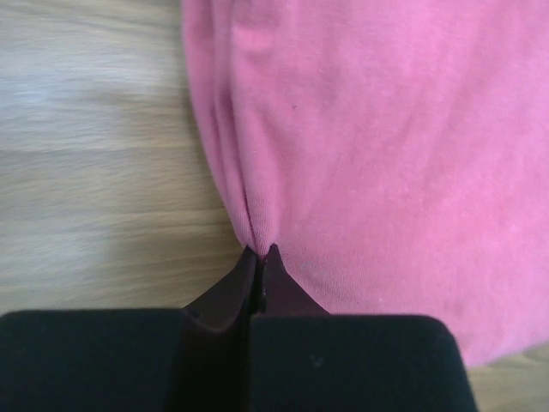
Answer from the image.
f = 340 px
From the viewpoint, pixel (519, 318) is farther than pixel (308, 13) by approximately 7.9 cm.
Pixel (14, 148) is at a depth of 12.3 cm.
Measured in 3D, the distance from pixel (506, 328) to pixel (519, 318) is 1.2 cm.
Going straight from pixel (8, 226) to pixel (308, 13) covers 14.6 cm.
